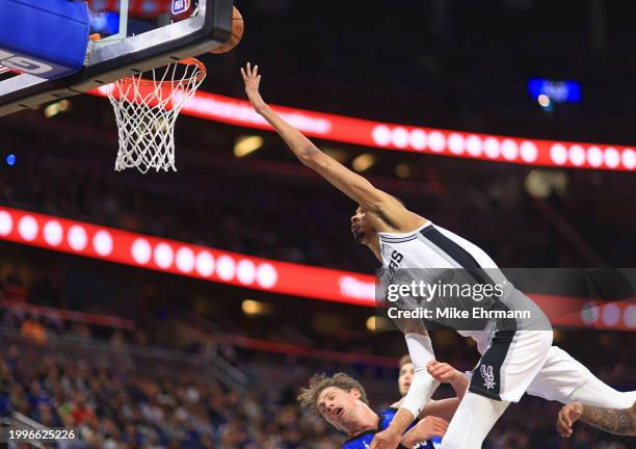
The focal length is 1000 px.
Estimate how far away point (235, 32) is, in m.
6.227
